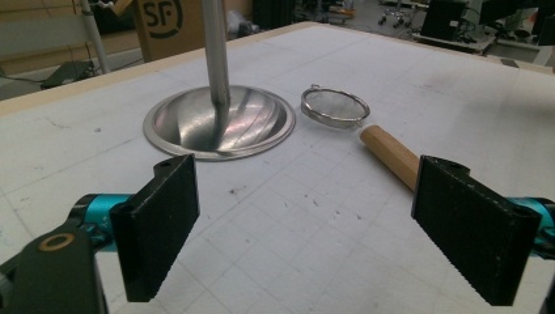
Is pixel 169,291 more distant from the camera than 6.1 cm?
yes
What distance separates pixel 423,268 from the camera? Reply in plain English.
Roughly 16.2 cm.
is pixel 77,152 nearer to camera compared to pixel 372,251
no
